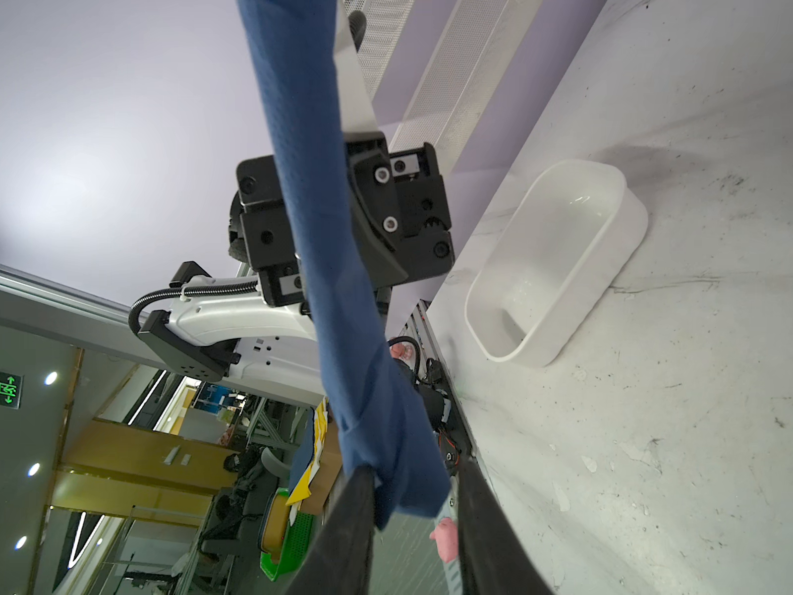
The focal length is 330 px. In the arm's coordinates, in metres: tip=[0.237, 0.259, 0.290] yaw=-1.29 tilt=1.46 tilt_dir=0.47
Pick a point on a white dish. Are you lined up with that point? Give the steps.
White dish: pixel (558, 258)
Where the gripper would land if it went straight down: (407, 478)
Offset right in the picture: about -0.026 m (measured in the arm's xy plane; from this camera angle, the point appears right of the landing spot)
Offset up in the picture: about 0.337 m
Picture right, in the arm's axes = (cos(yaw), sin(yaw)) = (cos(-1.29), sin(-1.29)) = (0.277, -0.961)
Picture up, in the arm's axes = (-sin(yaw), cos(yaw)) = (0.961, 0.277)
Move = offset right * picture right + offset up * picture up = -0.026 * (0.277, -0.961) + 0.337 * (0.961, 0.277) = (0.317, 0.118) m
New position = tip + move = (0.237, 0.259) + (0.317, 0.118) = (0.554, 0.377) m
Distance to move = sqrt(0.317^2 + 0.118^2) = 0.338 m
Lined up (within 0.02 m)? 0.338 >= 0.02, so no
